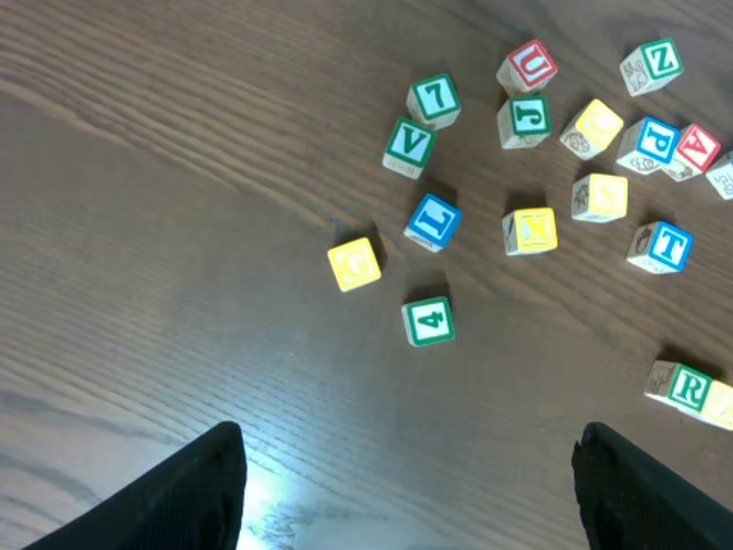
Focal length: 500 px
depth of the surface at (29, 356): 14.4 inches.
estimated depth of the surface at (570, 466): 14.6 inches.
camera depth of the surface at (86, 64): 15.1 inches.
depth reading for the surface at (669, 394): 13.8 inches.
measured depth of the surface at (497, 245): 15.1 inches.
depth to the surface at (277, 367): 14.6 inches.
